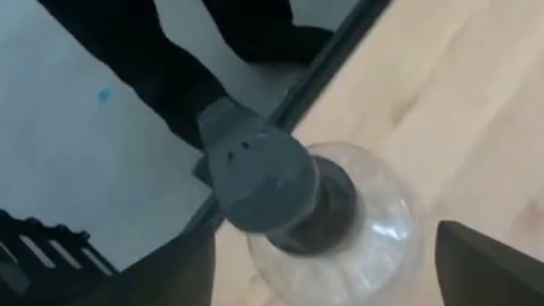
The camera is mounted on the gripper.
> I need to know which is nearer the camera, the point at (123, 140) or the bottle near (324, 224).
The bottle near (324, 224).
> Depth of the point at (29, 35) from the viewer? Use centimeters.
Approximately 146.9 centimeters.
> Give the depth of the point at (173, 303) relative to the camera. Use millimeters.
Approximately 76 millimeters.
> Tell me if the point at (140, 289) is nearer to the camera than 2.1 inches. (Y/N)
N.
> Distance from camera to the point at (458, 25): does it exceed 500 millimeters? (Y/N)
N.
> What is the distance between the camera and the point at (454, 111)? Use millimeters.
Approximately 302 millimeters.
